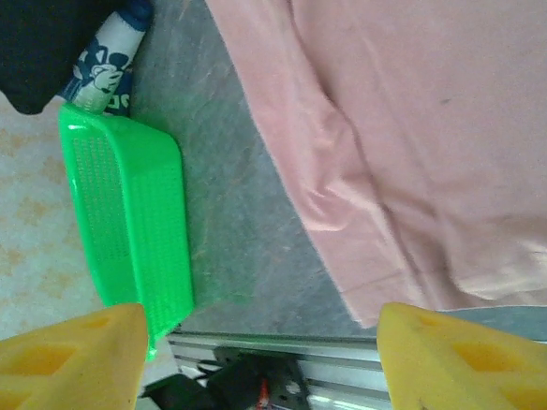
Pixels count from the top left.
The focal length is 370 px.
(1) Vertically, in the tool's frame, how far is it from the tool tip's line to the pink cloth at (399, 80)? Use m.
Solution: up: 0.027 m
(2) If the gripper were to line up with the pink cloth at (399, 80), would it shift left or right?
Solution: right
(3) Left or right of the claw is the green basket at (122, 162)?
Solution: left
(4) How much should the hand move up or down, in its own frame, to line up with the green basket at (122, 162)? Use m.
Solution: down: 0.087 m
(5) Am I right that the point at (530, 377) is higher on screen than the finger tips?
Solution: no
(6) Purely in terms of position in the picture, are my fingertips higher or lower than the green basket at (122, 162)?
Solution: lower
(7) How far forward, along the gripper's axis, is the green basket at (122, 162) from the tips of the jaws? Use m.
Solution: 0.311 m
